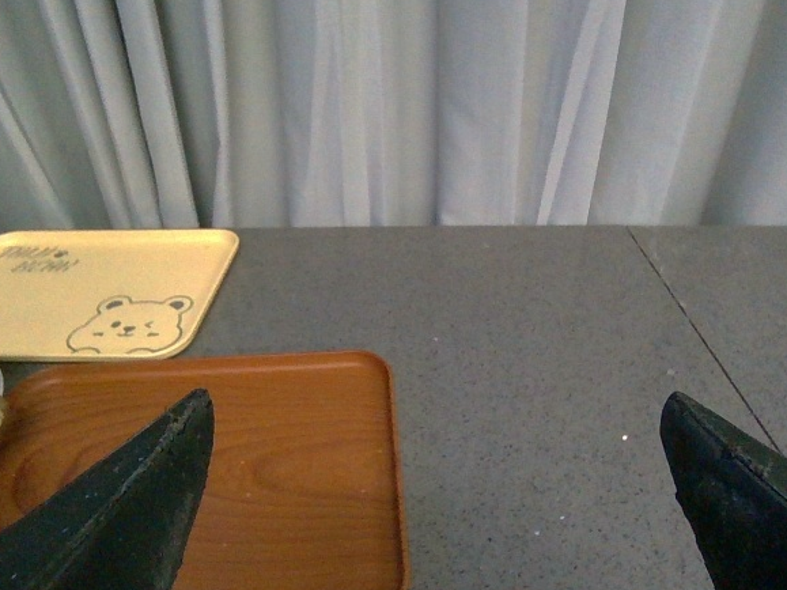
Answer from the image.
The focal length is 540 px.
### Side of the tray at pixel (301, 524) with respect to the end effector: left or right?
In this image, the tray at pixel (301, 524) sits on the gripper's left.

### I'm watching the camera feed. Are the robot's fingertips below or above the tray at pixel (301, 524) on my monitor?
In the frame, the robot's fingertips are above the tray at pixel (301, 524).

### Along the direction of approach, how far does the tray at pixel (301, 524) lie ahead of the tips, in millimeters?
The remaining forward travel before the fingers are even with the tray at pixel (301, 524) is 144 mm.

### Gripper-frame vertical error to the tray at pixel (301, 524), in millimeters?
Relative to where the jaws point in the wrist view, the tray at pixel (301, 524) is 233 mm down.

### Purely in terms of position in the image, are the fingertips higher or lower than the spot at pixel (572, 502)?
In the image, the fingertips appear higher than the spot at pixel (572, 502).

